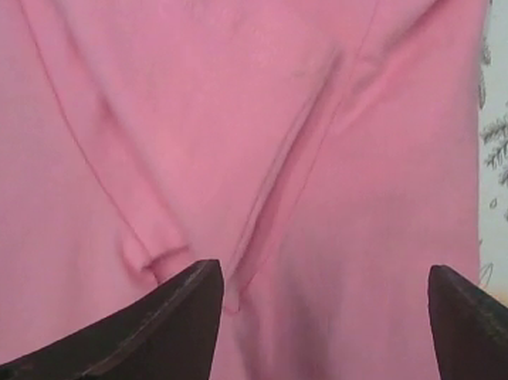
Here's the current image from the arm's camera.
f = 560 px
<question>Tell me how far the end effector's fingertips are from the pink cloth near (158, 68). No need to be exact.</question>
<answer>around 4 in</answer>
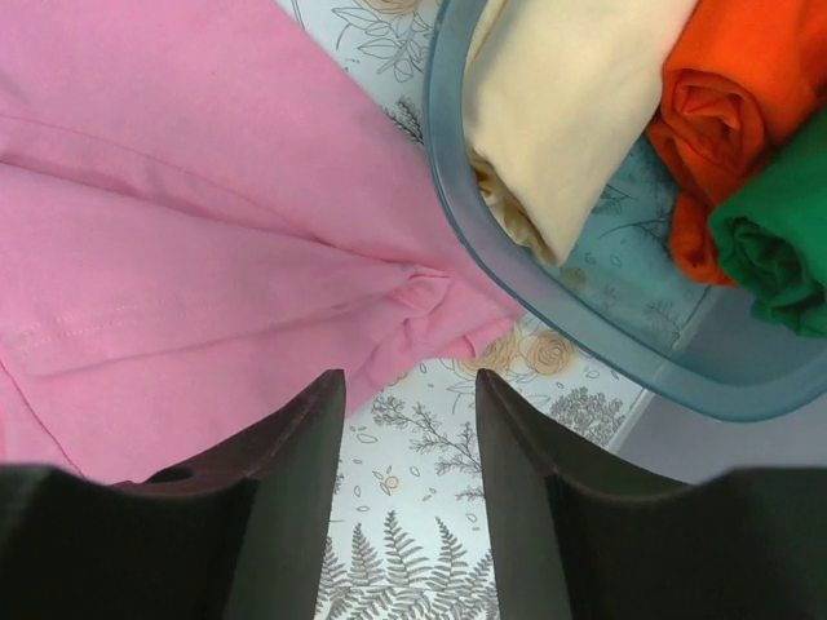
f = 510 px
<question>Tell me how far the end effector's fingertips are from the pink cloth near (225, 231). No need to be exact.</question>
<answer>around 5 in</answer>
